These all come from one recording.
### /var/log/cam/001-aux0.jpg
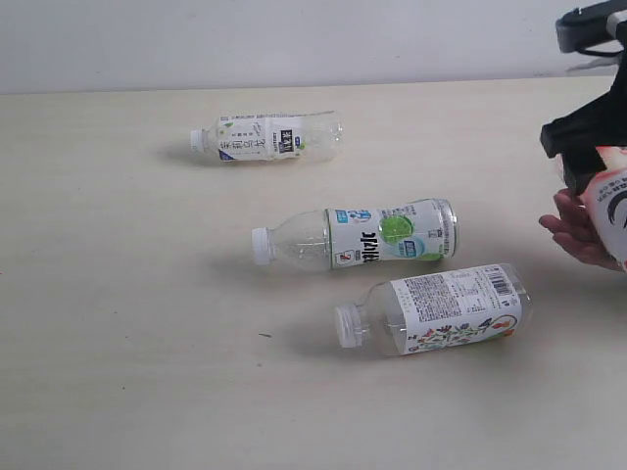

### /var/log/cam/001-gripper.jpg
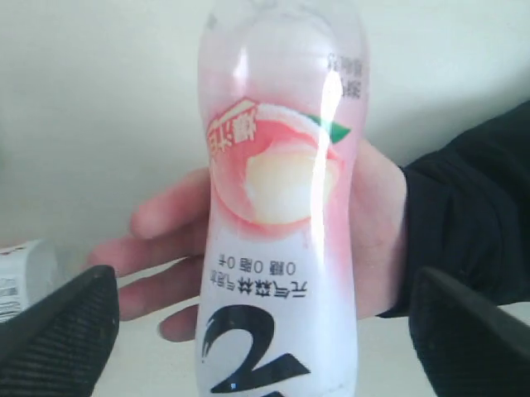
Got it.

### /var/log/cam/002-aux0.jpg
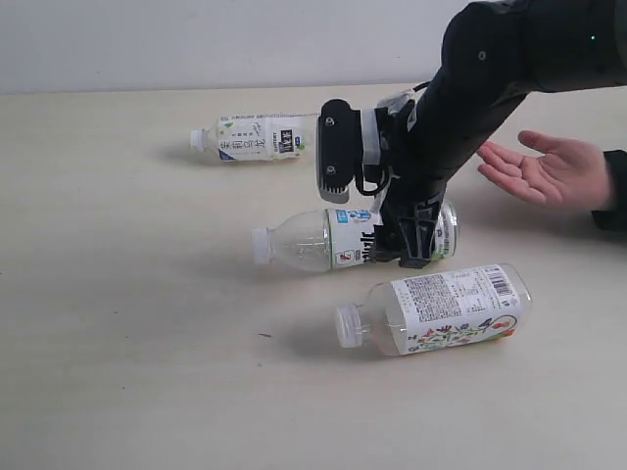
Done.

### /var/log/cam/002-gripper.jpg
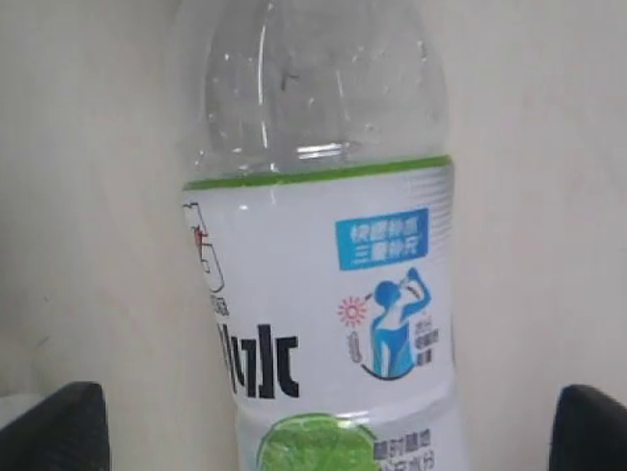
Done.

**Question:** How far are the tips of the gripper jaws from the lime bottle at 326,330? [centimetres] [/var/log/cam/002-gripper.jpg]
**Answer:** Measured at the fingertips, my distance to the lime bottle at 326,330 is 2.4 cm.

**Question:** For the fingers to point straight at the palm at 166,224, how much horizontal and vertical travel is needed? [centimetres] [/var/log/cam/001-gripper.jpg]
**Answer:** The gripper is lined up with the palm at 166,224 once it moves 4.0 cm left and 0.1 cm up.

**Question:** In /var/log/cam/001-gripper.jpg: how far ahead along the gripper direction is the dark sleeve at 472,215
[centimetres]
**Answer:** For the fingertips to be even with the dark sleeve at 472,215, the arm must advance 7.2 cm.

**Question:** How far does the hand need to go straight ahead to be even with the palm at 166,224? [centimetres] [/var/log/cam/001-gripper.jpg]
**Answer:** Moving straight along its axis, the tool tip reaches the level of the palm at 166,224 after 4.7 cm.

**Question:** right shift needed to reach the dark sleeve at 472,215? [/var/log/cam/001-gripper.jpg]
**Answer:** Yes

